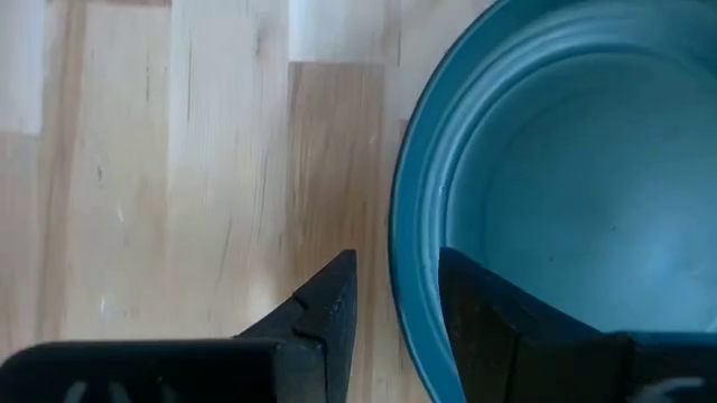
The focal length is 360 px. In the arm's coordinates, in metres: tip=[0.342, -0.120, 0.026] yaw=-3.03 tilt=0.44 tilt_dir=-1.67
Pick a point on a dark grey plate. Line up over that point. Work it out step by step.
Dark grey plate: at (560, 168)
Where the gripper would land: (386, 257)
Gap right in the picture: about 0.071 m
Gap up in the picture: about 0.035 m
Picture right, in the arm's axes = (cos(yaw), sin(yaw)) = (cos(-3.03), sin(-3.03)) = (-0.994, -0.111)
Picture up, in the arm's axes = (-sin(yaw), cos(yaw)) = (0.111, -0.994)
Move = gap right * picture right + gap up * picture up = 0.071 * (-0.994, -0.111) + 0.035 * (0.111, -0.994) = (-0.067, -0.043) m
Goal = tip + move = (0.342, -0.120) + (-0.067, -0.043) = (0.275, -0.163) m
Distance to move = sqrt((-0.067)^2 + (-0.043)^2) = 0.080 m
Lined up before moving (within 0.02 m)? 0.080 >= 0.02, so no
